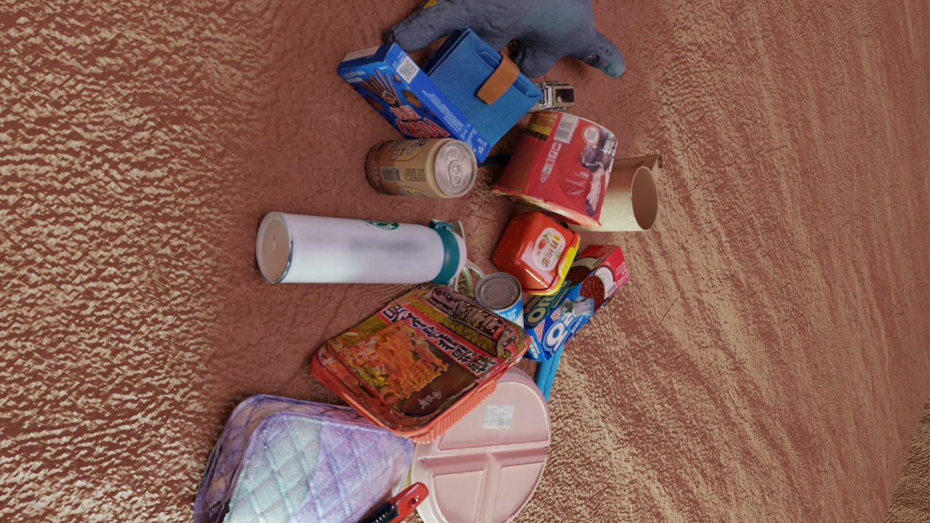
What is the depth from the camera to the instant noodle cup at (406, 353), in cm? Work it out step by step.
Edges: (466, 297), (364, 416)
Physical size parallel to the image plane ≈ 16.3 cm
Size in the image = √((466 - 364)² + (416 - 297)²) = 157 px
Focal length ≈ 670 px
Depth = focal length × physical size / size in the image = 670 × 16.3 / 157 = 69.6 cm
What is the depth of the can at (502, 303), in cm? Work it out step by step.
Edges: (480, 279), (521, 328)
Physical size parallel to the image plane ≈ 7.6 cm
Size in the image = √((521 - 480)² + (328 - 279)²) = 64 px
Depth = focal length × physical size / size in the image = 670 × 7.6 / 64 = 79.6 cm
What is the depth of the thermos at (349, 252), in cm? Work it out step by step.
Edges: (256, 248), (467, 250)
Physical size parallel to the image plane ≈ 21.7 cm
Size in the image = √((467 - 256)² + (250 - 248)²) = 211 px
Depth = focal length × physical size / size in the image = 670 × 21.7 / 211 = 68.9 cm
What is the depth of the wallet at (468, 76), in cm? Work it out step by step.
Edges: (444, 41), (520, 119)
Physical size parallel to the image plane ≈ 12.1 cm
Size in the image = √((520 - 444)² + (119 - 41)²) = 109 px
Depth = focal length × physical size / size in the image = 670 × 12.1 / 109 = 74.4 cm
